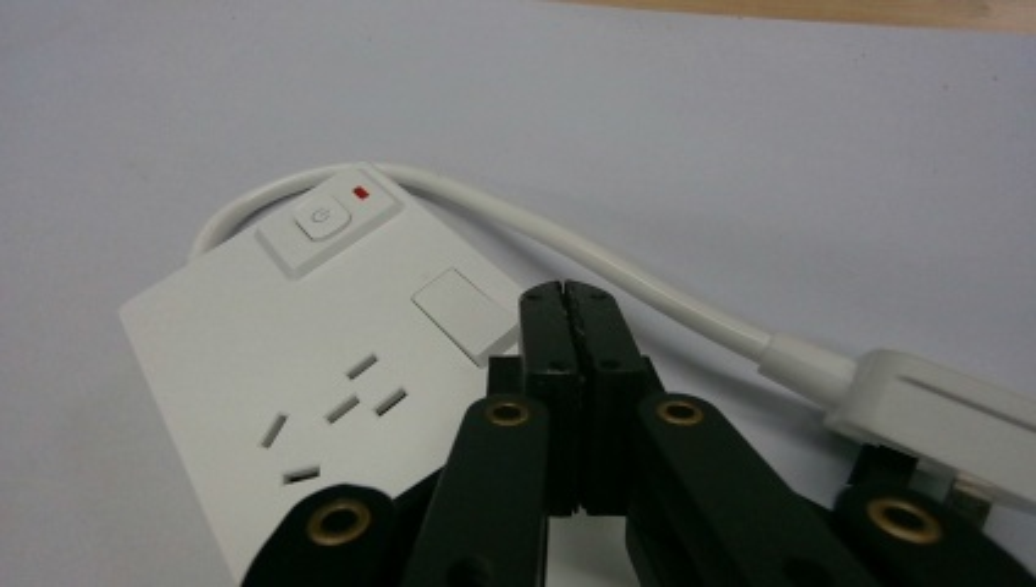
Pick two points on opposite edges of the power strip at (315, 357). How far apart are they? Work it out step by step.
Physical size: about 8.4 cm
Endpoints: (172, 433), (493, 265)
Size in pixels = sqrt((493 - 172)^2 + (433 - 265)^2) = 362 px
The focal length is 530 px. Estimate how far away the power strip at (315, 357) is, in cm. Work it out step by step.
Distance from the camera = focal length * physical size / size in pixels = 530 * 8.4 / 362 = 12.3 cm
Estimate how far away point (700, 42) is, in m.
0.23
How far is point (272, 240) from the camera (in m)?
0.15
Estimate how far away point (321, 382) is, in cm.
12.3
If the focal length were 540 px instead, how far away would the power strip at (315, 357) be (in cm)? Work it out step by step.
Distance from the camera = focal length * physical size / size in pixels = 540 * 8.4 / 362 = 12.5 cm
